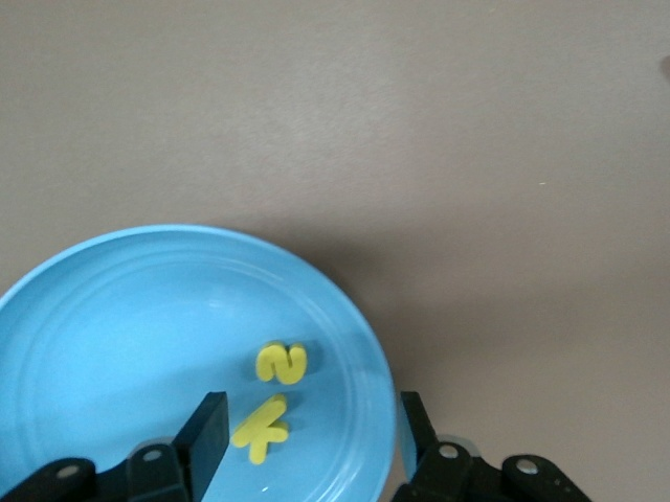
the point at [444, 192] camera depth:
20.9 cm
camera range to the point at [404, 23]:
19.6 cm
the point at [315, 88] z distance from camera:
19.6 cm
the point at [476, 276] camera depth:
21.7 cm
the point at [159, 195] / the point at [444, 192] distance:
14.2 cm
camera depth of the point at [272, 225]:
20.3 cm
